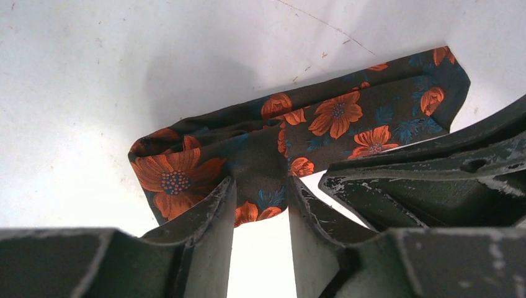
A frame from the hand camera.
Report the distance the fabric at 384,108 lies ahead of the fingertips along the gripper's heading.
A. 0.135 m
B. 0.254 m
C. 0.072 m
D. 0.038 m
C. 0.072 m
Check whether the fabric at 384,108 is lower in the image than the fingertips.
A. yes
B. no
B. no
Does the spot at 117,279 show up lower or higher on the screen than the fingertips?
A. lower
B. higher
A. lower
